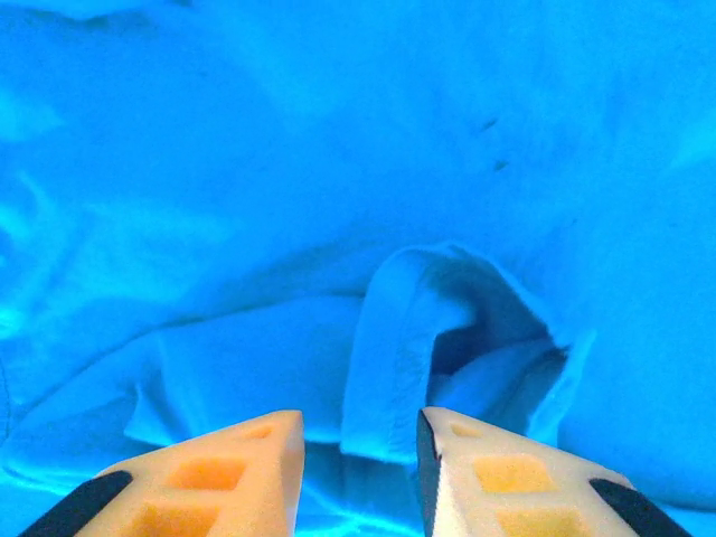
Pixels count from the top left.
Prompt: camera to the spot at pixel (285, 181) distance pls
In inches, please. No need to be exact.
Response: About 6 in

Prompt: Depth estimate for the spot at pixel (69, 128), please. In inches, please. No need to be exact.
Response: About 5 in

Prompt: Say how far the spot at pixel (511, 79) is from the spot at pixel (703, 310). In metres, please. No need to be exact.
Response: About 0.12 m

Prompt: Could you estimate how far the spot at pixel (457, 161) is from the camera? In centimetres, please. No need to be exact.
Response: About 15 cm

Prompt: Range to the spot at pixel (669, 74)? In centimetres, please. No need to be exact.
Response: About 14 cm

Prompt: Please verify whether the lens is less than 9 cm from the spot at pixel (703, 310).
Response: No

